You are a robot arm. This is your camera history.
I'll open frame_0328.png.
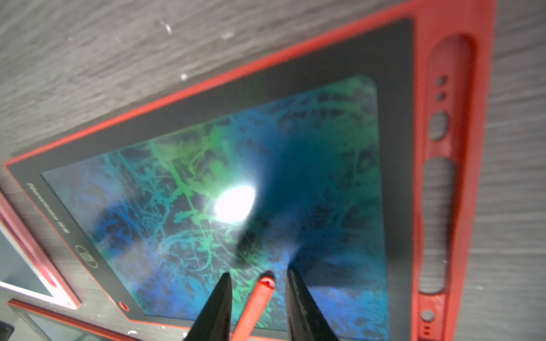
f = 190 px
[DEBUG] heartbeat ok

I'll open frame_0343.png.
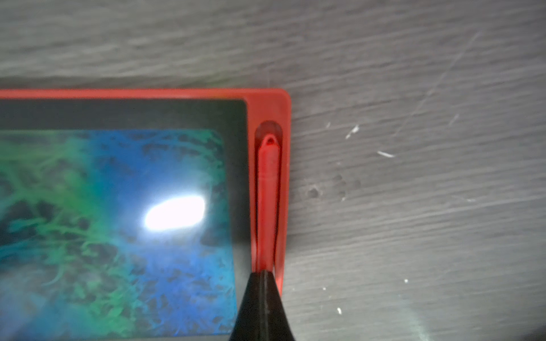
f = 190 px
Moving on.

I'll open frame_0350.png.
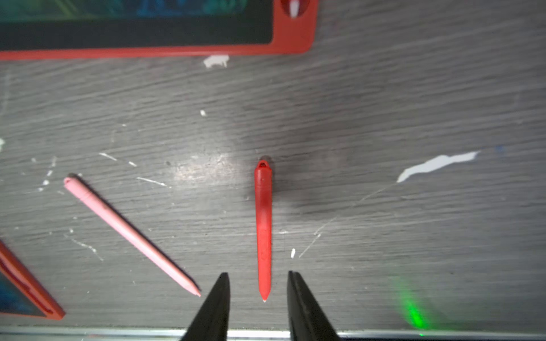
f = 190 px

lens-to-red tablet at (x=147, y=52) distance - 77 mm
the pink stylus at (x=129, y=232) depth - 130 mm
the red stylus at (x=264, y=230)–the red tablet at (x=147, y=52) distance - 98 mm
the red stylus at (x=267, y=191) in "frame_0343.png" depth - 74 mm
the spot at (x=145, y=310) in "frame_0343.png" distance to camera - 106 mm
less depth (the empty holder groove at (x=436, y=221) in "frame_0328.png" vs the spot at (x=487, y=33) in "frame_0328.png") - the spot at (x=487, y=33) in "frame_0328.png"
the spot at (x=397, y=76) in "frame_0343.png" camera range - 65 mm
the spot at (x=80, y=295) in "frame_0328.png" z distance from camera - 188 mm
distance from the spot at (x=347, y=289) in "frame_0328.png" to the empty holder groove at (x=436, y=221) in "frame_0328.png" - 47 mm
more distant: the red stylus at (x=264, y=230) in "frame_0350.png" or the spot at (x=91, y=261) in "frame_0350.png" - the spot at (x=91, y=261) in "frame_0350.png"
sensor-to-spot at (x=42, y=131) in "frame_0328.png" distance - 102 mm
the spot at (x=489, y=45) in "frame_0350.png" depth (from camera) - 69 mm
